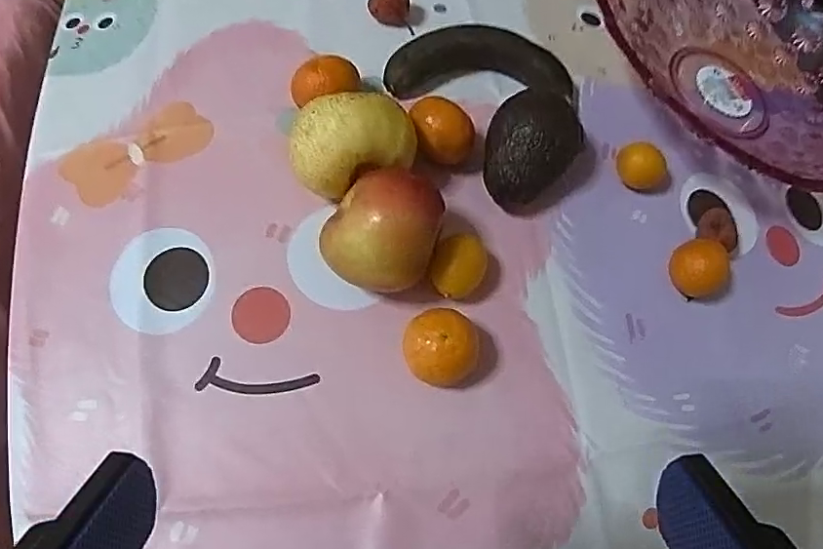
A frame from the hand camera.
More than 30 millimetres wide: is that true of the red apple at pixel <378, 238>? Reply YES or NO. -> YES
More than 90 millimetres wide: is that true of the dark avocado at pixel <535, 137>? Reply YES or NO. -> NO
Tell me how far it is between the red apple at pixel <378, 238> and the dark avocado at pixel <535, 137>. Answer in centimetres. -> Roughly 12 centimetres.
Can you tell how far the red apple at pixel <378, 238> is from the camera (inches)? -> Approximately 12 inches.
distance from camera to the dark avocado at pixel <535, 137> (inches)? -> Approximately 13 inches.
